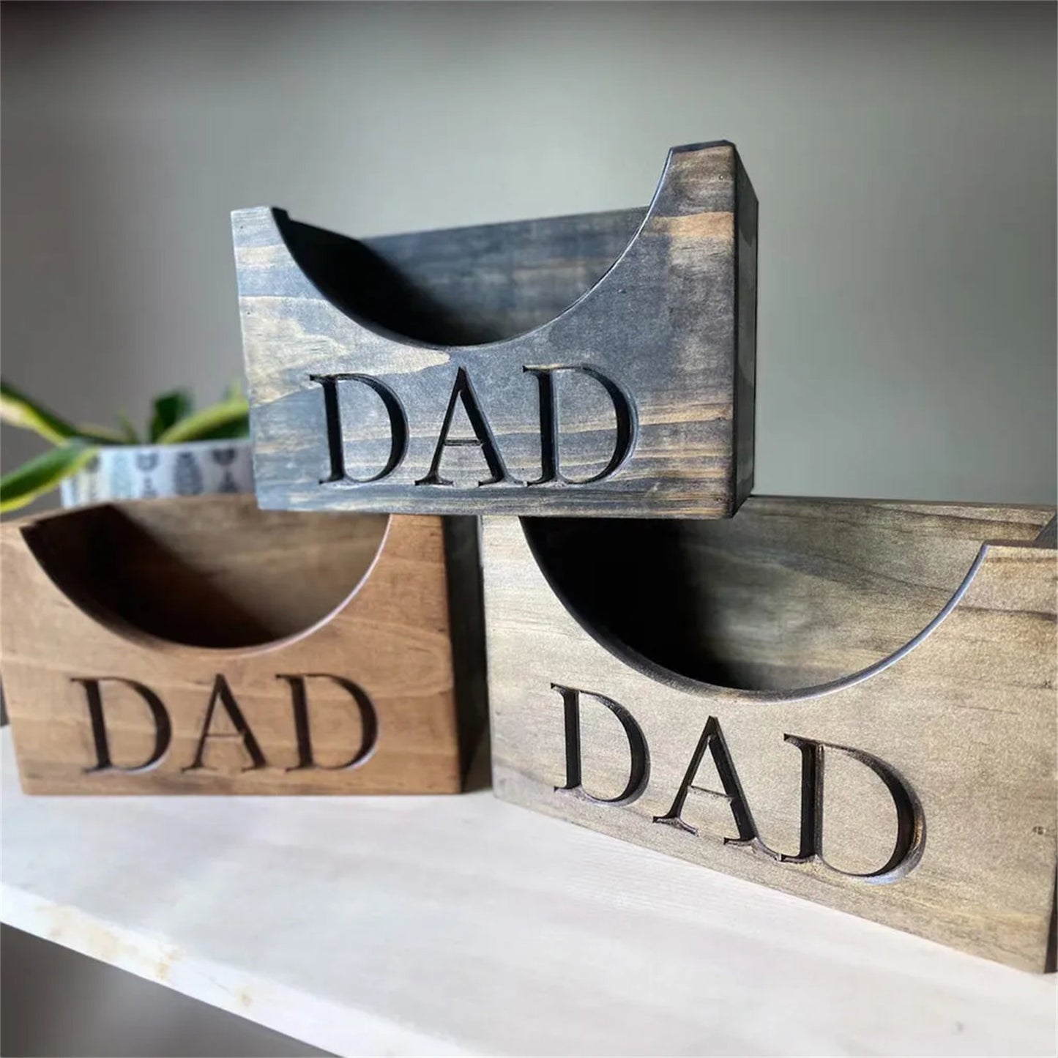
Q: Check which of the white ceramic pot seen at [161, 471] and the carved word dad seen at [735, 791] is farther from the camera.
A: The white ceramic pot
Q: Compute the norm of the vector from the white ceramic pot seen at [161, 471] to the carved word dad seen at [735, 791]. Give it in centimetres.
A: ~33.8 centimetres
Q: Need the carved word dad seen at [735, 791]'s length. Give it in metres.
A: ~0.136 metres
